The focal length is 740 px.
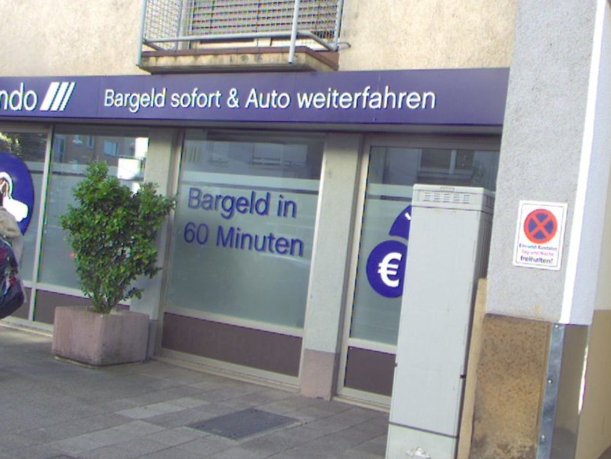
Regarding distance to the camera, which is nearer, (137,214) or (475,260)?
(475,260)

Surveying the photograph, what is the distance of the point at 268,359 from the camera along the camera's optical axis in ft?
23.9

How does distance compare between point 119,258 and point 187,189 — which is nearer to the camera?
point 119,258

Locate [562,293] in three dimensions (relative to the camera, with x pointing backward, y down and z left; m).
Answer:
(-4.45, 0.38, -1.58)

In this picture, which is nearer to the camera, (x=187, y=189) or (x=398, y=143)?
(x=398, y=143)

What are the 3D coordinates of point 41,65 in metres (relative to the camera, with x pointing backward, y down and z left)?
(-9.24, -1.89, 3.17)

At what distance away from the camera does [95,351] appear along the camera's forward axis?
283 inches

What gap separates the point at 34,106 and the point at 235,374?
374 cm

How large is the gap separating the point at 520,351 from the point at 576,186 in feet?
3.39

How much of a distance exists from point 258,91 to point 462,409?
3.53 metres

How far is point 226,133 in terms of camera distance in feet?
26.8

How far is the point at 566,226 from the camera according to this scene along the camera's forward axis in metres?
4.50

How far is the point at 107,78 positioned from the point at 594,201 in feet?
17.6

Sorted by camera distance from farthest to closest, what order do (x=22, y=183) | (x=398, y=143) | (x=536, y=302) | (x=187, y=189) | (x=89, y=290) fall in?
(x=22, y=183)
(x=187, y=189)
(x=89, y=290)
(x=398, y=143)
(x=536, y=302)

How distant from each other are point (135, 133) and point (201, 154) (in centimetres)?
141

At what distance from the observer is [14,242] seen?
22.0ft

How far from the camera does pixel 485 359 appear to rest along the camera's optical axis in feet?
15.2

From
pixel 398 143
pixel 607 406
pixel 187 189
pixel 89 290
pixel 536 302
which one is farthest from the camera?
pixel 187 189

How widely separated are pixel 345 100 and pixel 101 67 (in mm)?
3580

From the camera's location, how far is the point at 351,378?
680cm

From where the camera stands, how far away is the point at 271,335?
23.8 feet

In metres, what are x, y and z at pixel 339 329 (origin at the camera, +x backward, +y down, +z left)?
(-6.83, 0.90, -0.31)

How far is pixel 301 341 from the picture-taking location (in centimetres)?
710
